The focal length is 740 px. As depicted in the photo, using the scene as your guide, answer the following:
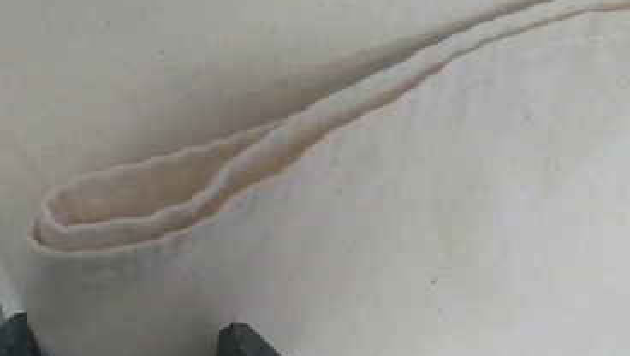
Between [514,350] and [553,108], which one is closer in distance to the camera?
[553,108]

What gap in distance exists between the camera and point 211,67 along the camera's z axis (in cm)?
14.2

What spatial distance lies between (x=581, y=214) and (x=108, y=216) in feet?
0.350

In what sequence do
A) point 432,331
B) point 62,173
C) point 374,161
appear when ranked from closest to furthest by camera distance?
point 62,173, point 374,161, point 432,331

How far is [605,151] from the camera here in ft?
0.583

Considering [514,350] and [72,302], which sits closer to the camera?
[72,302]

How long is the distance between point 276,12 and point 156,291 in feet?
0.191

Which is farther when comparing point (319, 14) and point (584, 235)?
point (584, 235)

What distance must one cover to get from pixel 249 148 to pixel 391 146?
29mm

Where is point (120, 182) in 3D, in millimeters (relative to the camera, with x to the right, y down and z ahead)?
(-37, 1, 139)

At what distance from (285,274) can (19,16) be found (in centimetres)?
7.3

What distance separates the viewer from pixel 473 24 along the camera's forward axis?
158 millimetres

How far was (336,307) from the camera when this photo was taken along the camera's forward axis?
0.164m

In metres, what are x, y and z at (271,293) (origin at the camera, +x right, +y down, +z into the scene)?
(-0.009, 0.024, 0.155)

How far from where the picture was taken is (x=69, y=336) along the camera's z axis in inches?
5.45

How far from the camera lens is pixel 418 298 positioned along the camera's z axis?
172 millimetres

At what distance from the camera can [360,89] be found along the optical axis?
0.152 meters

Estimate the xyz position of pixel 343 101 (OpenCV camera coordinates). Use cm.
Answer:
(0.5, -1.5, 15.1)

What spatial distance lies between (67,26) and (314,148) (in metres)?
0.053

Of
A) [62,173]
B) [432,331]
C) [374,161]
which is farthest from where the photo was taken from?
[432,331]

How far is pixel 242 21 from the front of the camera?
0.142m

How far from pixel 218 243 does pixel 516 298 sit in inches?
2.98

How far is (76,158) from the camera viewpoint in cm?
13.6
